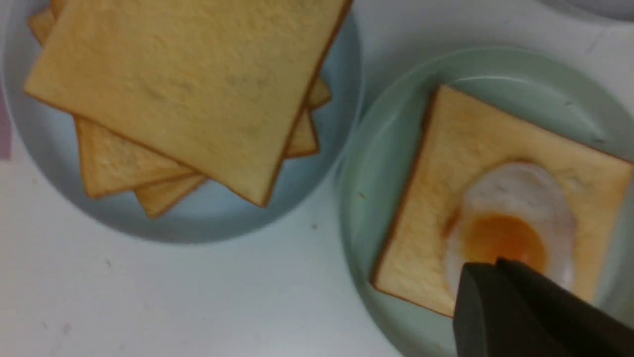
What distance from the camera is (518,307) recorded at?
96 mm

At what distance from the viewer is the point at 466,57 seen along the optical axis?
25.6 centimetres

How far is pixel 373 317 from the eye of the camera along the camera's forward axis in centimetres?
23.3

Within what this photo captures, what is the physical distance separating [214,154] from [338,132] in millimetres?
71

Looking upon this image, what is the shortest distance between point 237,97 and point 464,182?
0.413 feet

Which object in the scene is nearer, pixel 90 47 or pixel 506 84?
pixel 90 47

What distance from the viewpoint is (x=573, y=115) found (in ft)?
0.870

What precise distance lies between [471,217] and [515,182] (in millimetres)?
31

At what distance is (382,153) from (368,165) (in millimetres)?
10

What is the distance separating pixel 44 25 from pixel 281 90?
0.130 m

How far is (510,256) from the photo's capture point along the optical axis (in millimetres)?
230

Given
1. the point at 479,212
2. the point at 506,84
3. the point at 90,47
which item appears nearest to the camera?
the point at 90,47

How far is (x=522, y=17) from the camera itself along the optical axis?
277 millimetres

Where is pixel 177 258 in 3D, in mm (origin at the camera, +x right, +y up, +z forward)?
(-80, -42, 250)

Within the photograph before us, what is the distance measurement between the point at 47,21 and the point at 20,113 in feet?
0.162

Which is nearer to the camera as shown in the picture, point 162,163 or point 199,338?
point 162,163

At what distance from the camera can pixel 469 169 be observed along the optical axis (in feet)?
0.788

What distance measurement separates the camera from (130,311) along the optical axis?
0.808 ft

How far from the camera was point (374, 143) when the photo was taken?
25.5cm

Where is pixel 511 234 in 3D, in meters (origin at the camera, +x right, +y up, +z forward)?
(0.099, -0.026, 0.232)

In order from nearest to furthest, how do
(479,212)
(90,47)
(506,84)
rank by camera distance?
(90,47) < (479,212) < (506,84)

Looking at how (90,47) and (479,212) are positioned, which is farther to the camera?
(479,212)

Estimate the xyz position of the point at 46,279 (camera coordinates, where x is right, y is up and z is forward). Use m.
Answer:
(-0.150, -0.052, 0.246)
